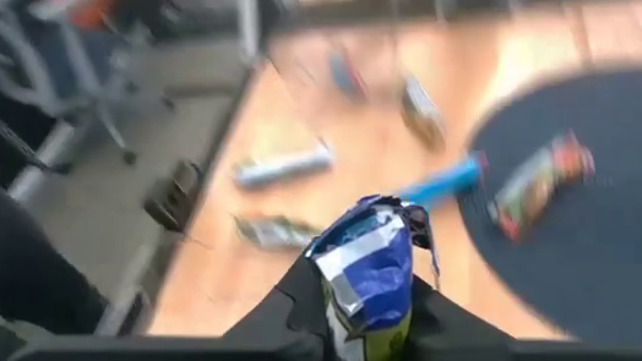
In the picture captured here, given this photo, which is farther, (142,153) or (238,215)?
(142,153)

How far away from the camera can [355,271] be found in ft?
0.25

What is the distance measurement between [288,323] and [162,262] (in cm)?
45.6

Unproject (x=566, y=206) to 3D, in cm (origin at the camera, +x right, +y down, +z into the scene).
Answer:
(24.5, 2.6, 40.7)

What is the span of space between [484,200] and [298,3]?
1.742 feet

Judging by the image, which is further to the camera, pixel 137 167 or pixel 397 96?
pixel 137 167

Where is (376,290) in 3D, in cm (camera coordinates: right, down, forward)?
(1.0, 2.0, 7.2)

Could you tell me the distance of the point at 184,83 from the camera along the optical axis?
6.843ft

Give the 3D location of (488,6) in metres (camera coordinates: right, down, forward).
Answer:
(0.266, -0.278, 0.649)

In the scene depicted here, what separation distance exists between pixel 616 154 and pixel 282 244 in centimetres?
36.8

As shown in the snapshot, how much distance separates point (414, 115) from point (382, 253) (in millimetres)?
457

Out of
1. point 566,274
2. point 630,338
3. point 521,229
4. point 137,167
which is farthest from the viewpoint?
point 137,167

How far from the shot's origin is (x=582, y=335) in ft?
1.08

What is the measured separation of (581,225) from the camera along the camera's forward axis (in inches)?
15.35

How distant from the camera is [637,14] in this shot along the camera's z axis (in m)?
0.57

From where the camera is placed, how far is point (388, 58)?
0.62 m

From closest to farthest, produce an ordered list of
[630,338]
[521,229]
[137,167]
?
[630,338]
[521,229]
[137,167]

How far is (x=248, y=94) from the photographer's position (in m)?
0.65

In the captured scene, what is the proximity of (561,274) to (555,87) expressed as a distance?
26.1cm

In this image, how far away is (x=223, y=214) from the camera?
49.8cm

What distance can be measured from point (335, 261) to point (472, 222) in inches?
14.62

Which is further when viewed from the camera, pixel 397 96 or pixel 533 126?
pixel 397 96

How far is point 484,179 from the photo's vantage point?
1.467ft
